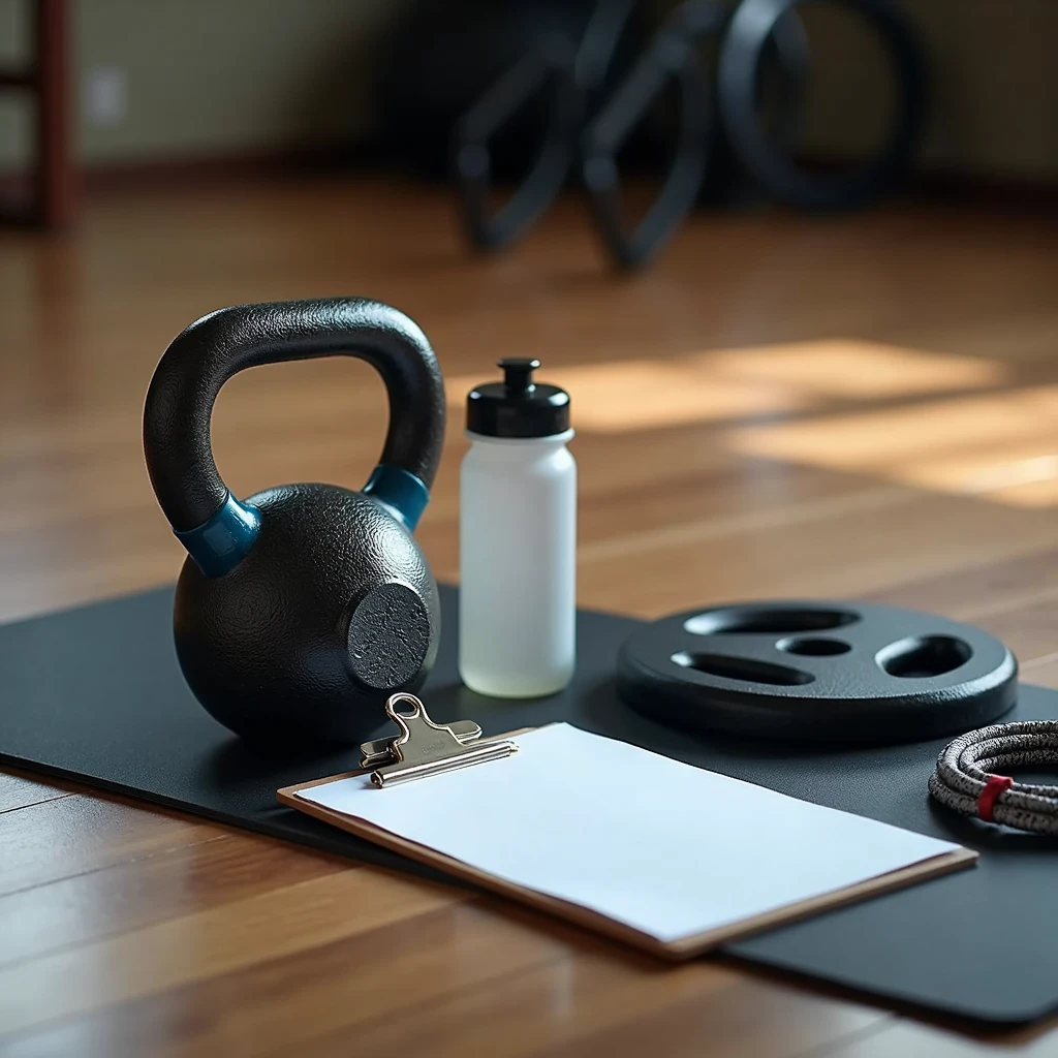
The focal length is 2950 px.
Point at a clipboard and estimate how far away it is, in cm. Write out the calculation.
Pixel: (472, 752)
Opposite edges: (281, 789), (969, 864)
Span in the image = √((969 − 281)² + (864 − 789)²) = 692 px
Actual span ≈ 36.8 cm
Distance from the camera = focal length × actual span ÷ span in the image = 2950 × 36.8 ÷ 692 = 156.9 cm
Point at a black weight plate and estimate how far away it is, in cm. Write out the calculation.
Pixel: (818, 671)
Opposite edges: (618, 667), (1015, 677)
Span in the image = √((1015 − 618)² + (677 − 667)²) = 397 px
Actual span ≈ 23.5 cm
Distance from the camera = focal length × actual span ÷ span in the image = 2950 × 23.5 ÷ 397 = 174.6 cm
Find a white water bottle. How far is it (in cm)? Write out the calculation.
Pixel: (517, 539)
Opposite edges: (517, 695), (520, 359)
Span in the image = √((520 − 517)² + (695 − 359)²) = 336 px
Actual span ≈ 20.1 cm
Distance from the camera = focal length × actual span ÷ span in the image = 2950 × 20.1 ÷ 336 = 176.5 cm
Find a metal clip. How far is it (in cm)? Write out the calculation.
Pixel: (426, 745)
Opposite edges: (360, 747), (515, 743)
Span in the image = √((515 − 360)² + (747 − 743)²) = 155 px
Actual span ≈ 8.6 cm
Distance from the camera = focal length × actual span ÷ span in the image = 2950 × 8.6 ÷ 155 = 163.7 cm
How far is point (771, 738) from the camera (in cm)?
169.7
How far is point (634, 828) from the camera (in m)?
1.565
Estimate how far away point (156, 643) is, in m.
1.920
